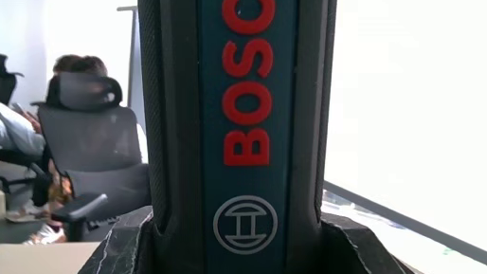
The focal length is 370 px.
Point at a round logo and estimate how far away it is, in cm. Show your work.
Location: (245, 222)
Edge pixels: (213, 225), (277, 225)
Size in the image = 277 − 213 = 64 px
Real size ≈ 1.2 cm
Distance from the camera = focal length × real size / size in the image = 370 × 1.2 / 64 = 6.9 cm
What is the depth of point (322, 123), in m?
0.066
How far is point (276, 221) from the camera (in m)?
0.068
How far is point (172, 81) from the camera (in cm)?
6.2
